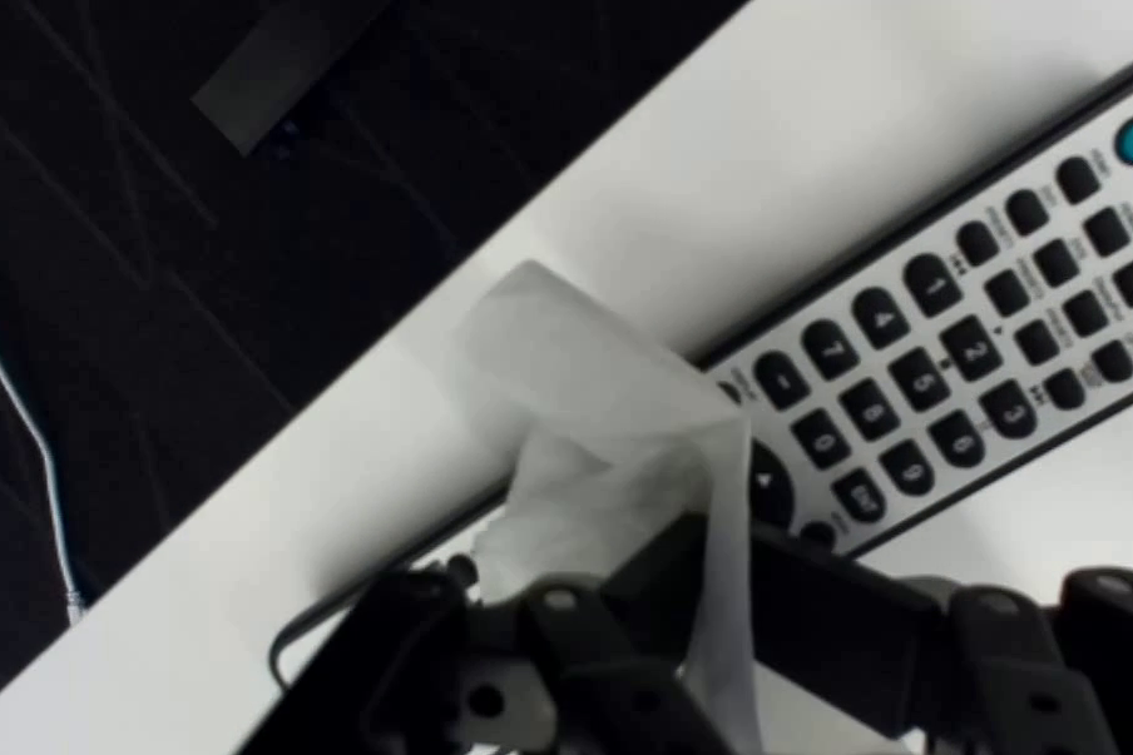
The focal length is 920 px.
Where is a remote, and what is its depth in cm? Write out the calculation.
Location: (995, 313)
Edge pixels: (945, 211), (1072, 436)
Span in the image = √((1072 - 945)² + (436 - 211)²) = 258 px
Physical span ≈ 4.8 cm
Depth = focal length · physical span / span in the image = 920 · 4.8 / 258 = 17.1 cm
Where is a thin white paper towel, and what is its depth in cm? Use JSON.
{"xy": [594, 376], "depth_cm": 16.8}
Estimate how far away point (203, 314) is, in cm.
100.2
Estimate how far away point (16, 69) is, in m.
0.933
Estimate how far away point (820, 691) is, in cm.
14.3
